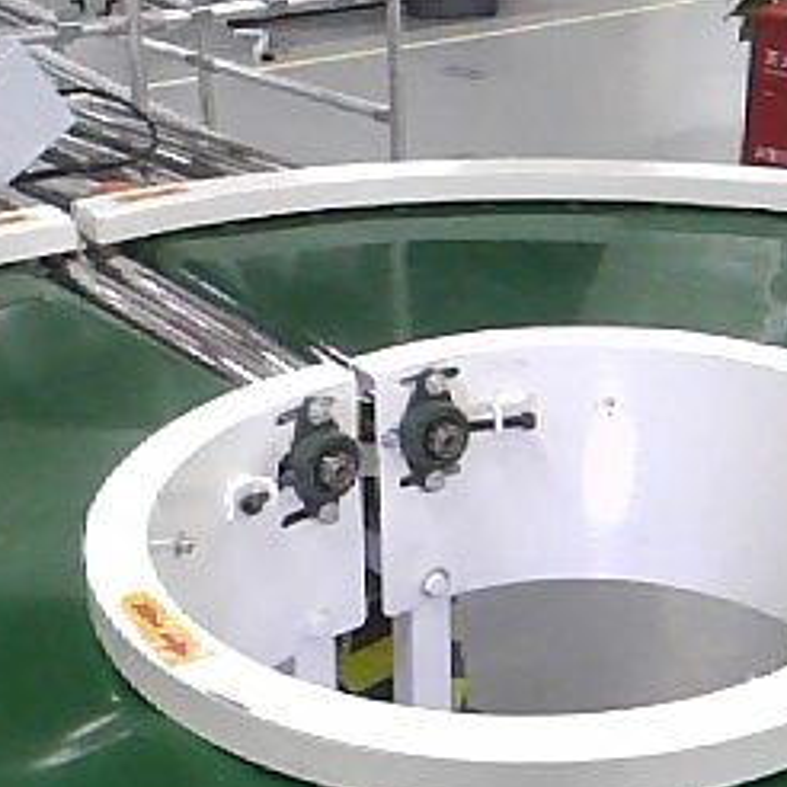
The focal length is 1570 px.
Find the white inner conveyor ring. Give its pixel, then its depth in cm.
(510, 567), 140.2 cm
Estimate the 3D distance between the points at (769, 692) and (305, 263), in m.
1.00
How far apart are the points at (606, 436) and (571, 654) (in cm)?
111.8
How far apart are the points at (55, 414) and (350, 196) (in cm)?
59.5
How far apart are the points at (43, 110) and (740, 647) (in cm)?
127.4
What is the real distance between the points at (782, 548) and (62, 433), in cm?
59.7
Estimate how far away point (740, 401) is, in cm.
130.0
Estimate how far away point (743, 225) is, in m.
1.75
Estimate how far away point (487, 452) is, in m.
1.35
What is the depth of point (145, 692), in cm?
90.7
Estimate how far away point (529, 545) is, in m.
1.40
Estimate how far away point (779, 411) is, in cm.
127.9
